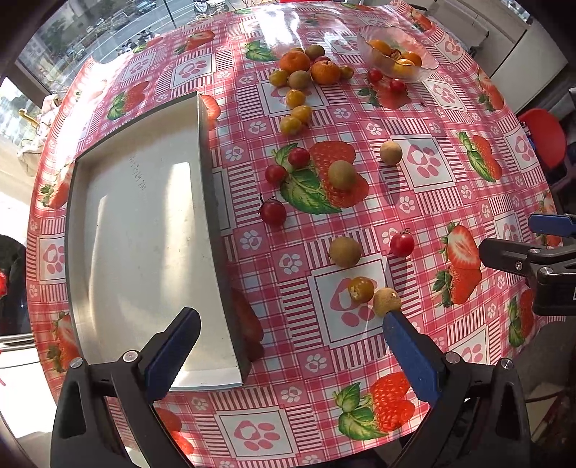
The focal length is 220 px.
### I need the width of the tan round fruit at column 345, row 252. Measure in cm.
about 2.8cm

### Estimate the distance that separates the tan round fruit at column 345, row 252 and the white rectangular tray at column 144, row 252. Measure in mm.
about 195mm

